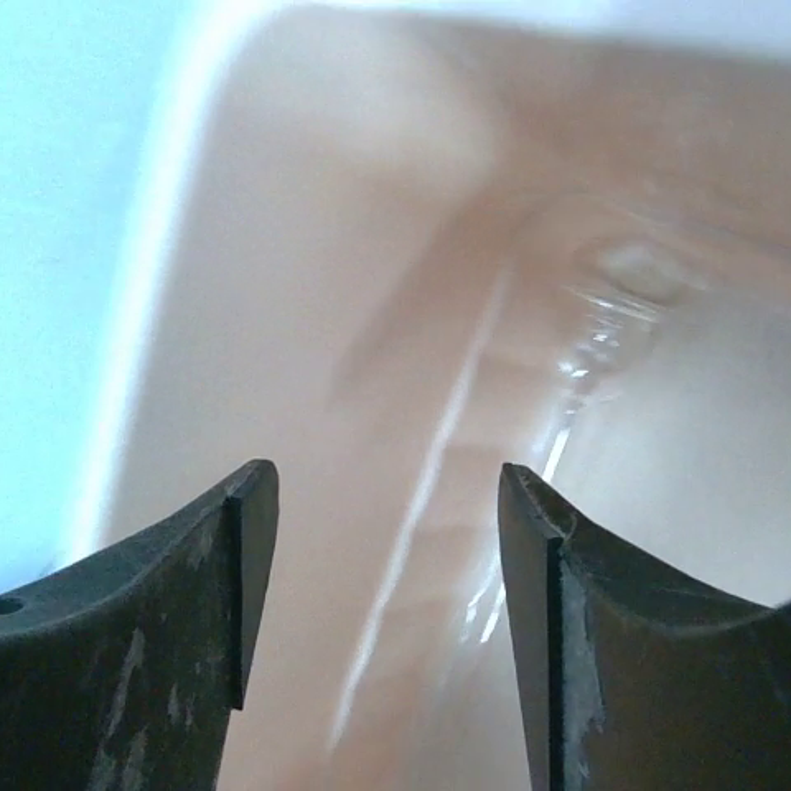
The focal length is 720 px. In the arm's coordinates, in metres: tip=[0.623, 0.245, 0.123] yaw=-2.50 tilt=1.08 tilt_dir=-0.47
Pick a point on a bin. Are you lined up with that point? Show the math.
Bin: pixel (725, 414)
Where the gripper would land if it went straight down: (597, 462)
Error right in the picture ~ 0.039 m
Error up in the picture ~ 0.015 m
Picture right, in the arm's axes = (cos(yaw), sin(yaw)) = (cos(-2.50), sin(-2.50)) = (-0.801, -0.598)
Picture up, in the arm's axes = (-sin(yaw), cos(yaw)) = (0.598, -0.801)
Move = error right * picture right + error up * picture up = 0.039 * (-0.801, -0.598) + 0.015 * (0.598, -0.801) = (-0.022, -0.035) m
Target = tip + move = (0.623, 0.245) + (-0.022, -0.035) = (0.601, 0.210) m
Length of the move = sqrt((-0.022)**2 + (-0.035)**2) = 0.041 m
Lined up (within 0.02 m)? 0.041 >= 0.02, so no
